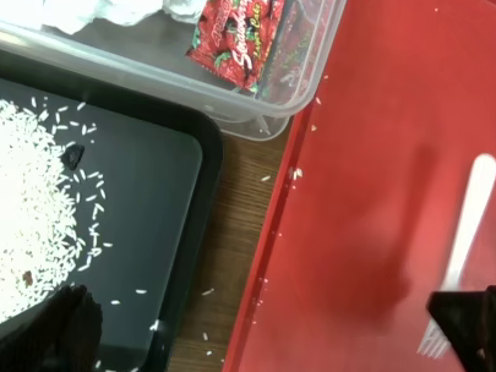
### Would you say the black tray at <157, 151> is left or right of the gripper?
Left.

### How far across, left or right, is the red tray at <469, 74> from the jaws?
Right: 0.156m.

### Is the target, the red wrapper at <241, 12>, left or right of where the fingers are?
Left.

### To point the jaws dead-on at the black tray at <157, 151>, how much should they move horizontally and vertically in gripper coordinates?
Left: 0.089m, down: 0.036m.

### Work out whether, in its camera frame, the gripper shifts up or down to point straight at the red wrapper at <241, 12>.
Up.

